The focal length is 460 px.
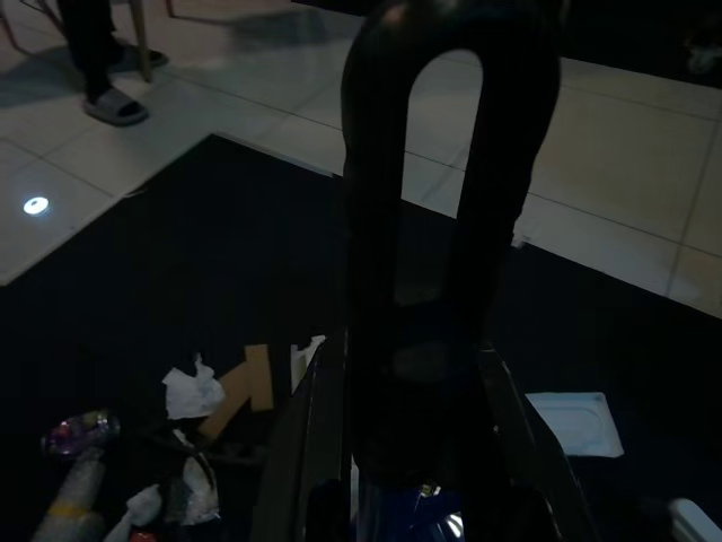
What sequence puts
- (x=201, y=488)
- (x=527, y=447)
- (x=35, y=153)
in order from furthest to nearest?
1. (x=35, y=153)
2. (x=201, y=488)
3. (x=527, y=447)

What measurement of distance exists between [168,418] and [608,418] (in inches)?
28.21

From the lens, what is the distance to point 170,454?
717 millimetres

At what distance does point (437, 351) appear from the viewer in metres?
0.075

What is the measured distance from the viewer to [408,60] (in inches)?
2.75

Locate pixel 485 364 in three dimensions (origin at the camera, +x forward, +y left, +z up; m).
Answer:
(0.080, -0.021, -0.016)

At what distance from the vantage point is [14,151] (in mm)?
1295

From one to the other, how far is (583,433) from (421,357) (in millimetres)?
750

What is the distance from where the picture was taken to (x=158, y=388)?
78.7cm

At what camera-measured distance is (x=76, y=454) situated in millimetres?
726

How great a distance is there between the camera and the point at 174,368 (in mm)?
805

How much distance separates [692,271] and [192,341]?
3.278ft

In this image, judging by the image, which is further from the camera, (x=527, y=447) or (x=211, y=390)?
(x=211, y=390)

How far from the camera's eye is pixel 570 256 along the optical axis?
94.8 cm

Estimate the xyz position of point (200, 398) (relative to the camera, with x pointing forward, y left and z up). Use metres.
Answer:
(0.759, 0.276, -0.209)

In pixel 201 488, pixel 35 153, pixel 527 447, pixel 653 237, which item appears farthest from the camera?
pixel 35 153

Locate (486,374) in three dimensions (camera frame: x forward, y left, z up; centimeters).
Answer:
(7.8, -2.1, -1.7)

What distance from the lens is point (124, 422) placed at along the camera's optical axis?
2.478ft

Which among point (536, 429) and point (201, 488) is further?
point (201, 488)

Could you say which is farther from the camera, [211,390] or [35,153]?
[35,153]

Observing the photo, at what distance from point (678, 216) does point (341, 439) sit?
1.192m

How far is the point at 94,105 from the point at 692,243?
1.642 metres

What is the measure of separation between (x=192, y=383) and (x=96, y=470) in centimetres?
18.6
